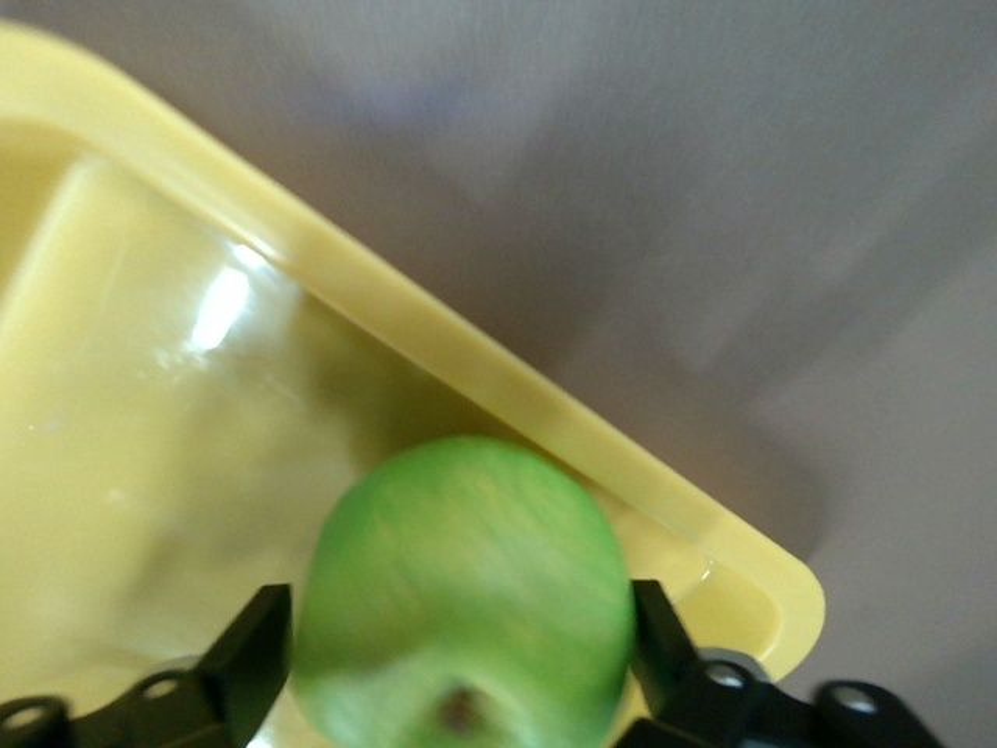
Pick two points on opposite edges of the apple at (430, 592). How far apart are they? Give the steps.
Physical size ≈ 7.1 cm
Edges: (302, 592), (633, 592)
Size in the image = 633 − 302 = 331 px
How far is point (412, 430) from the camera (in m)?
0.16
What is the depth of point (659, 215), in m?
0.14
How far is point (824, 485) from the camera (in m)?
0.19
